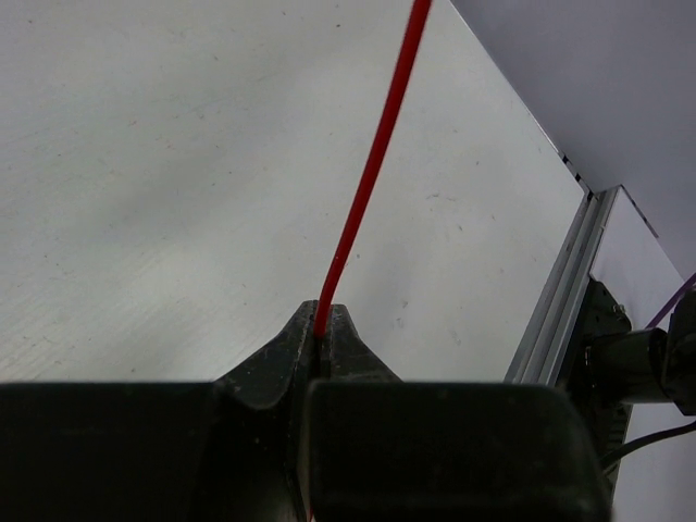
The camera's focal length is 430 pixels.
Q: How far away does the aluminium rail @ <560, 294> sit from the point where this was shot? [cm]
A: 42.1 cm.
Q: From the camera, how far is point <59, 261>? [cm]
A: 19.5 cm.
Q: Can you tell how far point <333, 74> is from the camera? [cm]
A: 33.1 cm.
Q: I'd like the distance from the camera to point <210, 197>. [cm]
A: 24.6 cm.
Q: Work out how far point <258, 386> is from the camera's viewpoint. [cm]
A: 7.7 cm.
Q: How far off is point <574, 71> from whoever took this picture? [cm]
A: 51.0 cm.
Q: which one is more distant point <33, 353> or point <185, 184>
A: Point <185, 184>.
